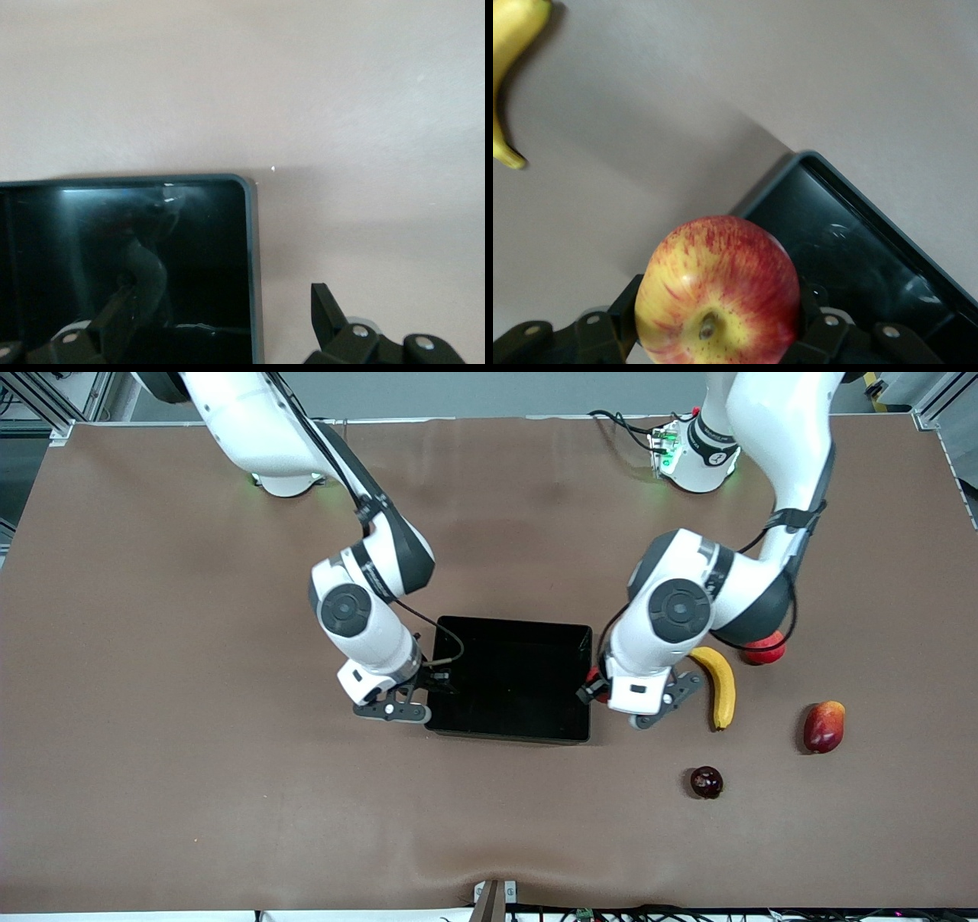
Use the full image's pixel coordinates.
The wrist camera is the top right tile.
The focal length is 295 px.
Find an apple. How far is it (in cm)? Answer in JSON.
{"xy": [718, 291], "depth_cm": 11.0}
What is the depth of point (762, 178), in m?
0.342
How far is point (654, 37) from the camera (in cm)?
31.4
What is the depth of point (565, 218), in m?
0.360
